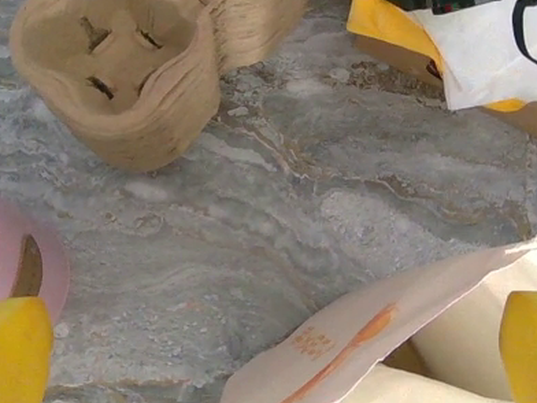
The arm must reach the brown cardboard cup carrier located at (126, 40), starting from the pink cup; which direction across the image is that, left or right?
right

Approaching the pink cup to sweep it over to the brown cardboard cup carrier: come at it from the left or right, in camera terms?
left

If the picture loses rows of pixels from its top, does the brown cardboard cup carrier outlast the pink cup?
no

